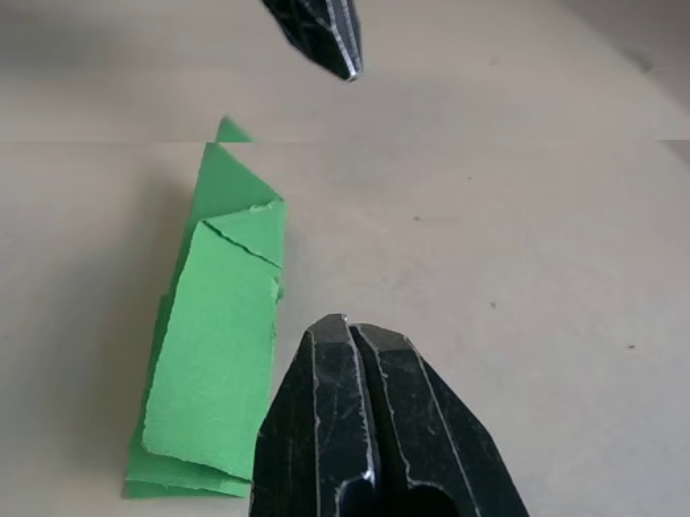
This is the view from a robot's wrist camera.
How far is pixel (x=247, y=393) from where the picture was taken in m? Reply in plain English.
Answer:
The photo places pixel (x=247, y=393) at a depth of 0.149m.
Estimate the distance between the camera and pixel (x=334, y=433). Answer in m. Reply in plain English.
Answer:
The camera depth at pixel (x=334, y=433) is 0.062m.
Report the depth difference of pixel (x=0, y=38) with respect to pixel (x=164, y=195). Answer in m. Reply in plain English.
Answer:
The front-to-back separation from pixel (x=164, y=195) back to pixel (x=0, y=38) is 0.048m.
How far does the camera sit from pixel (x=351, y=433) in m? Reply in plain English.
Answer:
Pixel (x=351, y=433) is at a depth of 0.062m.
depth of pixel (x=246, y=201)
Answer in m. Reply in plain English.
Answer:
The camera sees pixel (x=246, y=201) at a depth of 0.185m.
Please report the distance between the lens and pixel (x=325, y=13). Answer in m. Reply in plain English.
Answer:
From where the picture was taken, pixel (x=325, y=13) is about 0.169m away.
